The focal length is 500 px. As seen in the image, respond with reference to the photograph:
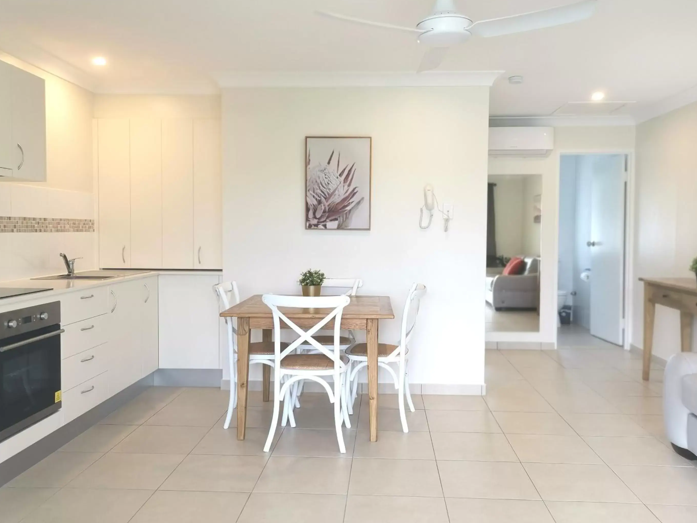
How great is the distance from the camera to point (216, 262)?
166 inches

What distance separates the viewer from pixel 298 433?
3137mm

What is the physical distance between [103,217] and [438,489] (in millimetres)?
3379

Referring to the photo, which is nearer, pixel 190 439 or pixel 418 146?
pixel 190 439

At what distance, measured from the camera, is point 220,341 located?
13.4 ft

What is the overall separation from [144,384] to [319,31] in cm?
294

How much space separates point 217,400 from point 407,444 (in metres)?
1.56

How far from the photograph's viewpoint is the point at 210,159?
416 cm

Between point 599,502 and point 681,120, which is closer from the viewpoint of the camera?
point 599,502

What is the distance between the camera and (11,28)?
118 inches

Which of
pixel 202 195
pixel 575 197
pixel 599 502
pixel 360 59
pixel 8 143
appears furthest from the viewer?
pixel 575 197

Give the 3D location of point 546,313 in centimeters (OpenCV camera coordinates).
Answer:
(213, 56, 540)

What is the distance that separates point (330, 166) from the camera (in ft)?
12.5

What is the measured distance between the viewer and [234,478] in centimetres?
256

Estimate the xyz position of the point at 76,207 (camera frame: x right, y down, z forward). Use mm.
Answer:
(-2113, -419, 3959)

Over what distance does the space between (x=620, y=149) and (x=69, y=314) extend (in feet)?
16.9

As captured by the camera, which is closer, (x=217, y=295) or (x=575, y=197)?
(x=217, y=295)

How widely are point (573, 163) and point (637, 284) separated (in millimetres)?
1912

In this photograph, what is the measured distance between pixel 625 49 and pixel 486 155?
109cm

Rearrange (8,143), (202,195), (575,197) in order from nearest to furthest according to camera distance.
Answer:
1. (8,143)
2. (202,195)
3. (575,197)

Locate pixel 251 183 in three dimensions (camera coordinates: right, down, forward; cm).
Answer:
(-75, -60, 388)

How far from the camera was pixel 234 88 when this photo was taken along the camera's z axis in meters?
3.85

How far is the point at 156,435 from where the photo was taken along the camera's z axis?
3.12 meters
